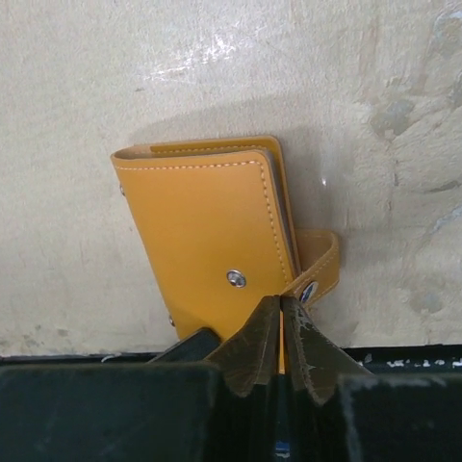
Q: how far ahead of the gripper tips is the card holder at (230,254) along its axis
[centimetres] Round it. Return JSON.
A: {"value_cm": 2}
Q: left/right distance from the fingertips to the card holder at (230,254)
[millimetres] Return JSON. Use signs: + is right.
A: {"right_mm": -20}
